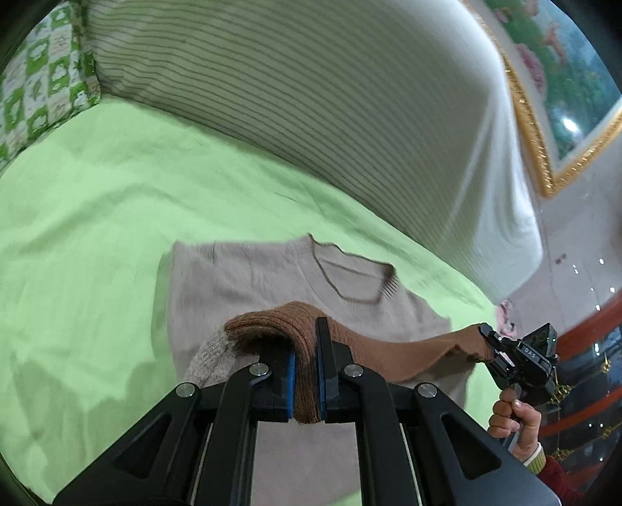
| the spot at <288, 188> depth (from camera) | 0.363 meters |
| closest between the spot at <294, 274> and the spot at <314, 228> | the spot at <294, 274> |
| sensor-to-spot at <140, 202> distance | 0.228 meters |
